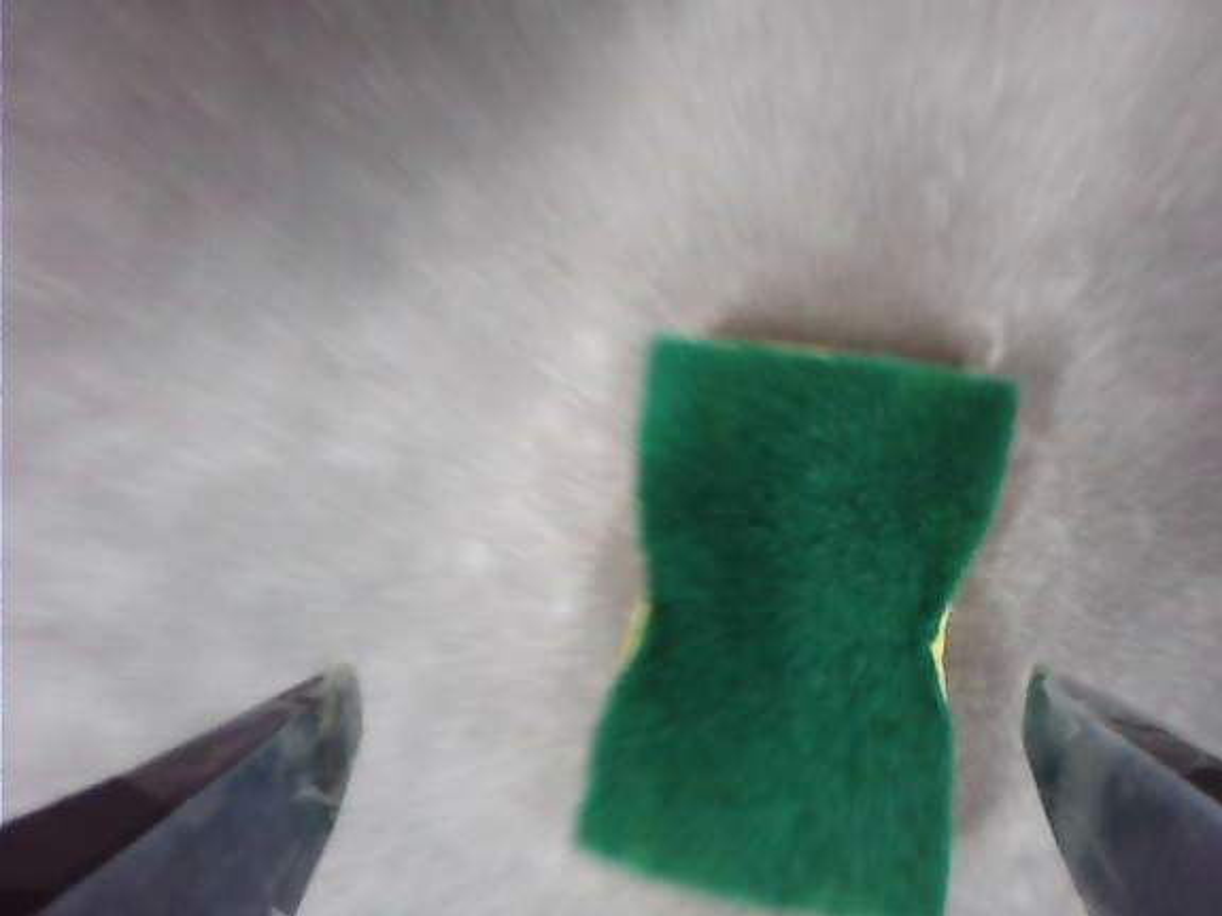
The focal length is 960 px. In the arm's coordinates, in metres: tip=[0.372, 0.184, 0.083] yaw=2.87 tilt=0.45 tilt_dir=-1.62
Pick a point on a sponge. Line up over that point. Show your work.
Sponge: at (798, 617)
Going straight down, the gripper lands at: (717, 666)
Gap right in the picture ≈ 0.014 m
Gap up in the picture ≈ 0.009 m
Picture right, in the arm's axes = (cos(yaw), sin(yaw)) = (cos(2.87), sin(2.87)) = (-0.963, 0.268)
Picture up, in the arm's axes = (-sin(yaw), cos(yaw)) = (-0.268, -0.963)
Move = gap right × picture right + gap up × picture up = 0.014 × (-0.963, 0.268) + 0.009 × (-0.268, -0.963) = (-0.016, -0.005) m
Target = tip + move = (0.372, 0.184) + (-0.016, -0.005) = (0.356, 0.179) m
Distance to move = √((-0.016)² + (-0.005)²) = 0.017 m
Already lined up (within 0.02 m)? 0.017 < 0.02, so yes
